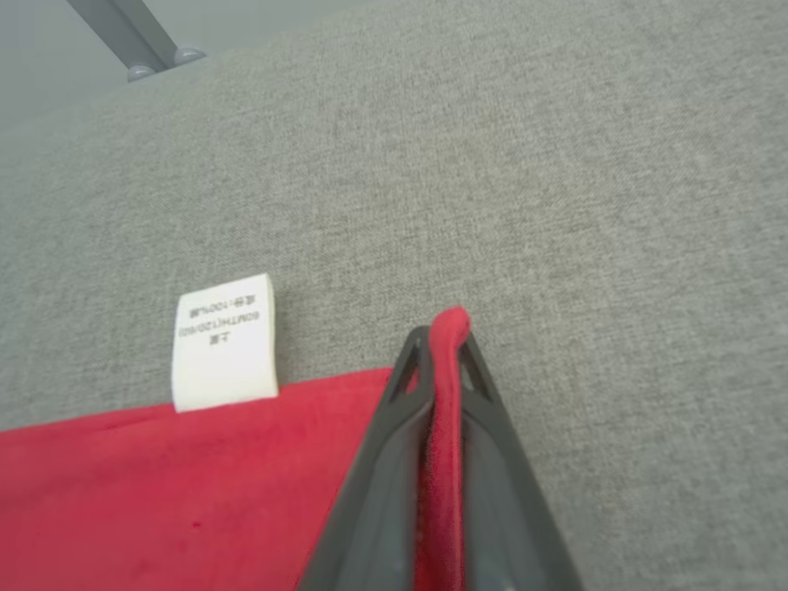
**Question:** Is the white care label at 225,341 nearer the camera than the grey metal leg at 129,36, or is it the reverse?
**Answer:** The white care label.

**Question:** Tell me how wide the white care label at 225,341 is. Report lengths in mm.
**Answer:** 27 millimeters.

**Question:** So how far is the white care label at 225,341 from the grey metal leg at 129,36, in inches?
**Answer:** 21.9 inches.

